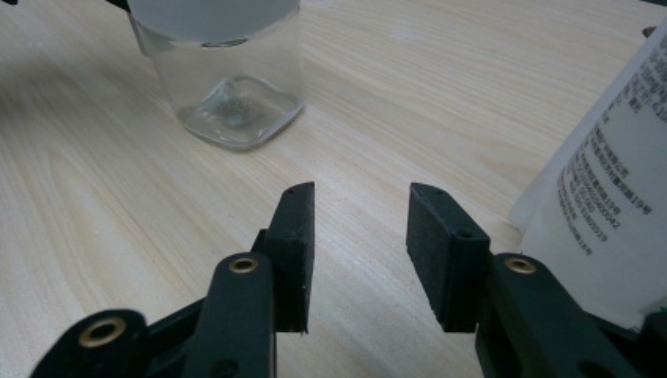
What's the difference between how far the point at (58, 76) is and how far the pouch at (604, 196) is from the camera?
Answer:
By about 16.2 cm.
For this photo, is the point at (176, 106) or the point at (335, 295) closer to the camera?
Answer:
It's the point at (335, 295).
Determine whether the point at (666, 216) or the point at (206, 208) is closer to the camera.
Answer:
That's the point at (666, 216).
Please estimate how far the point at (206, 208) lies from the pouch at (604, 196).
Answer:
~16.2 cm
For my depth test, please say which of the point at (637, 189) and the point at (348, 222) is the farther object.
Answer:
The point at (348, 222) sits farther back.
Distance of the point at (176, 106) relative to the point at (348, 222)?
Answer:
Approximately 12.9 cm.
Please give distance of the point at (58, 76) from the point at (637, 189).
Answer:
Best guess: 33.8 cm.
